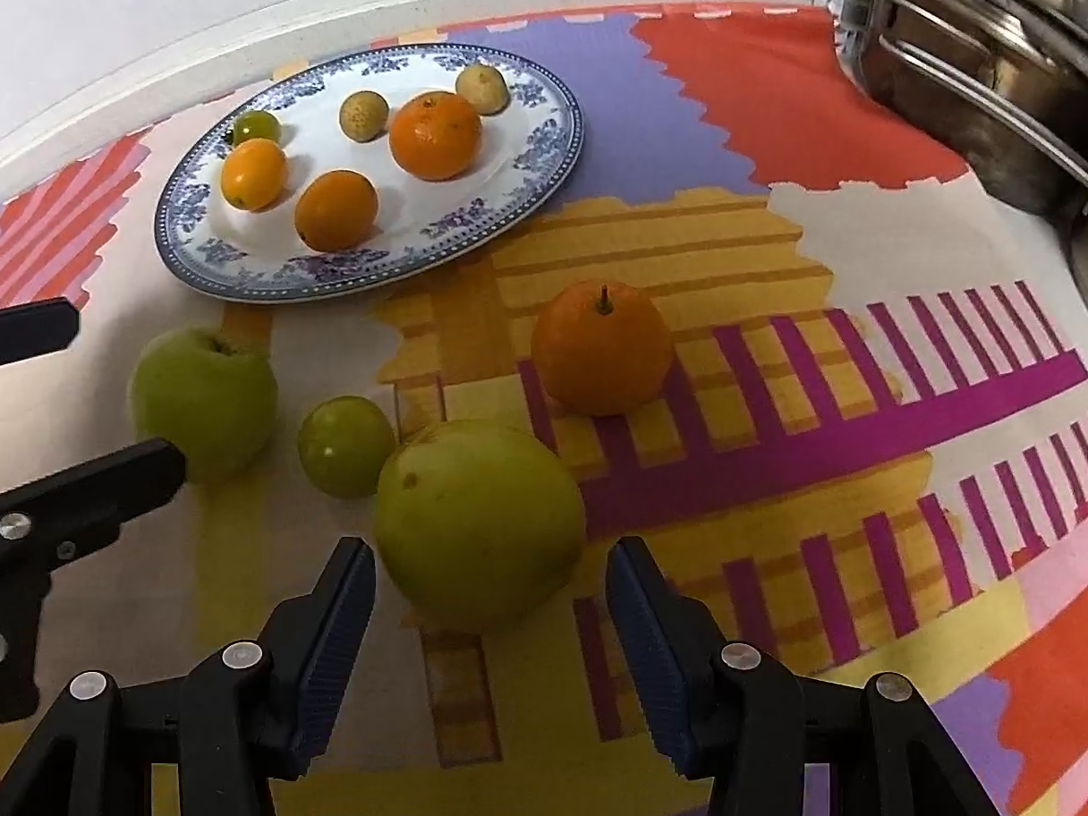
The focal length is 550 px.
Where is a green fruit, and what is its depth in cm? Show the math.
Pixel: (480, 519)
Opposite edges: (416, 437), (538, 605)
Span in the image = √((538 - 416)² + (605 - 437)²) = 208 px
True span ≈ 4.5 cm
Distance from the camera = focal length · true span / span in the image = 550 · 4.5 / 208 = 11.9 cm
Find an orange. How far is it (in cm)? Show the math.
Pixel: (604, 349)
Opposite edges: (537, 375), (664, 321)
Span in the image = √((664 - 537)² + (375 - 321)²) = 138 px
True span ≈ 4.0 cm
Distance from the camera = focal length · true span / span in the image = 550 · 4.0 / 138 = 15.9 cm
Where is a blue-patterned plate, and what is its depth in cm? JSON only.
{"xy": [225, 252], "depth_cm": 21.7}
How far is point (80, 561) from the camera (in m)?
0.157
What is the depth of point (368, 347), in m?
0.191
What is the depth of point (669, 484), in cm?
15.5
